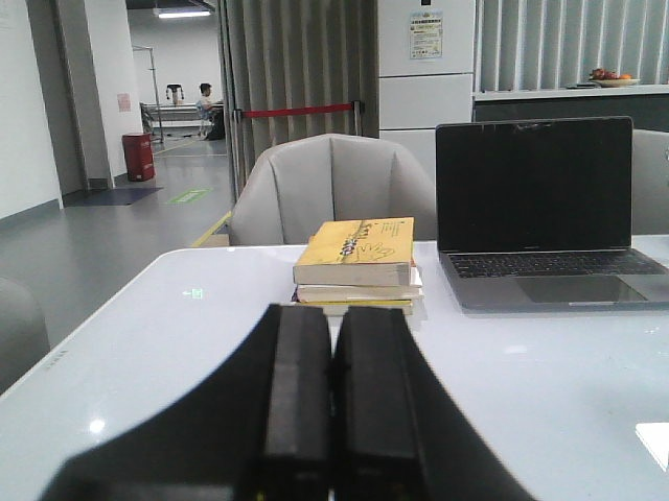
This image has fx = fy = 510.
Query: farther from camera: pixel 122,362 than pixel 408,208?
Result: no
Query: hey which is further back, pixel 314,458 or pixel 589,157
Result: pixel 589,157
Query: What's the additional depth of pixel 445,44 compared with pixel 289,474? [millimeters] Leave out the unit.
Result: 3062
Query: Depth reading at pixel 641,424? [millimeters] Leave out the unit.
Result: 417
Query: Not the pixel distance, the real one: how far is pixel 314,458 from pixel 289,474? [millimeters] Leave out the unit.
Result: 4
Query: I want to know how far pixel 641,424 is from pixel 445,44. [millimeters] Leave out the unit.
Result: 3029
